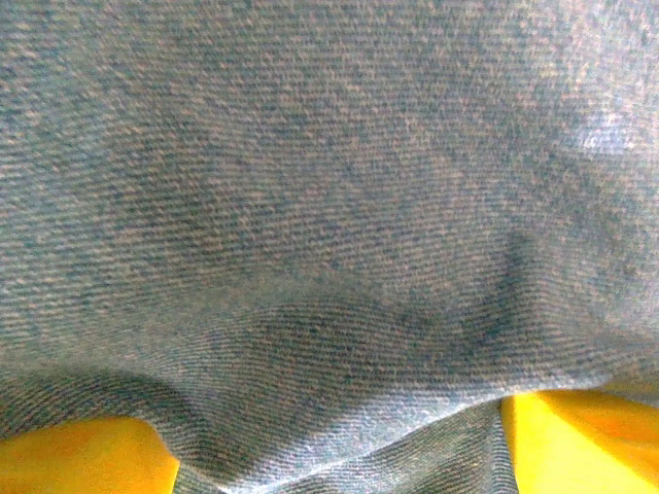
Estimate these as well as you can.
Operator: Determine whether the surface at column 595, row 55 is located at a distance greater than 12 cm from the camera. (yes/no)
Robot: no
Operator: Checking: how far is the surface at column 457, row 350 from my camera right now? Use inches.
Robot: 2.8 in
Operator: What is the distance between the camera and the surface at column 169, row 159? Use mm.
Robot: 62 mm
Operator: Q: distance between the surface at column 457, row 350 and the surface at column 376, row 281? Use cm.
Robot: 1.9 cm
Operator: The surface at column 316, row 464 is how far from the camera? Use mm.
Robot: 71 mm
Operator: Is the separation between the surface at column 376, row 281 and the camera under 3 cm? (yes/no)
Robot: no
